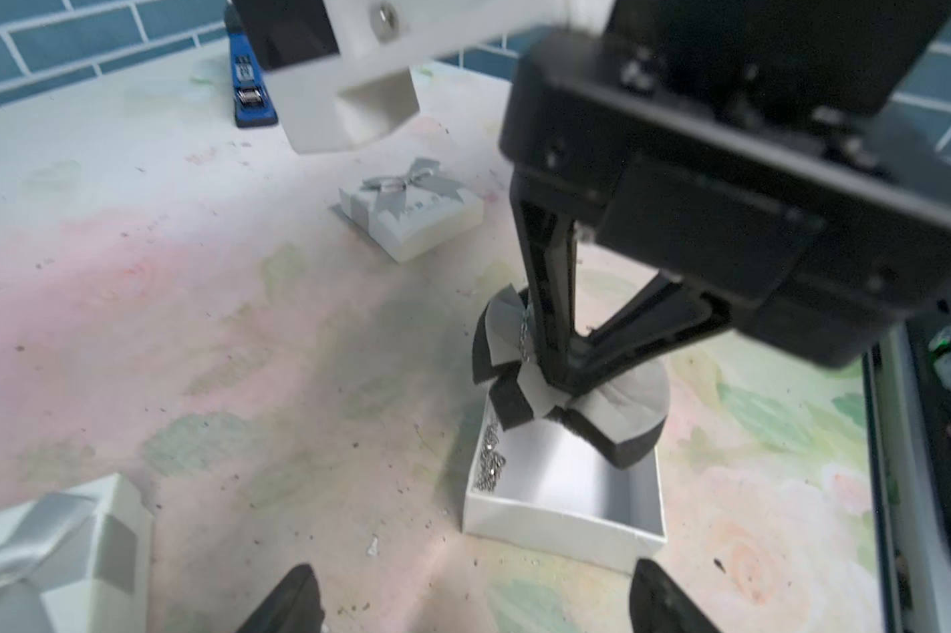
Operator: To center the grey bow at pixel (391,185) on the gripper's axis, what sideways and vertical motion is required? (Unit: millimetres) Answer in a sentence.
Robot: The in-plane displacement from the gripper axis to the grey bow at pixel (391,185) amounts to 53 mm to the left and 24 mm up.
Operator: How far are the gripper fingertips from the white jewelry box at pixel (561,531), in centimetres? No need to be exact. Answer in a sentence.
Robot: The gap from the gripper tips to the white jewelry box at pixel (561,531) is around 8 cm.
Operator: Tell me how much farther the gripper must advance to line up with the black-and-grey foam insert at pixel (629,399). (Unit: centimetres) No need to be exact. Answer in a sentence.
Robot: The axial distance from the jaws to the black-and-grey foam insert at pixel (629,399) is 5 cm.
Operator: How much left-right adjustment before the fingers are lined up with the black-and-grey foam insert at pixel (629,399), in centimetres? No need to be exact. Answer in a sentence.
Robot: Measured sideways from the fingers, the position of the black-and-grey foam insert at pixel (629,399) is 5 cm to the right.
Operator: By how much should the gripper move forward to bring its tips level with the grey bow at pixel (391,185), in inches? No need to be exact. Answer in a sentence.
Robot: Ignoring sideways offset, the grey bow at pixel (391,185) is ahead of the fingertips along the approach axis by 9 in.
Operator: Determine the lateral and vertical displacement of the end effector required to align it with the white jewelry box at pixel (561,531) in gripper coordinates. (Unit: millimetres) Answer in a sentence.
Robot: The in-plane displacement from the gripper axis to the white jewelry box at pixel (561,531) amounts to 32 mm to the right and 53 mm down.
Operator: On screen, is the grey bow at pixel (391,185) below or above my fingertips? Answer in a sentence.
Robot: The grey bow at pixel (391,185) appears above the fingertips in the image.
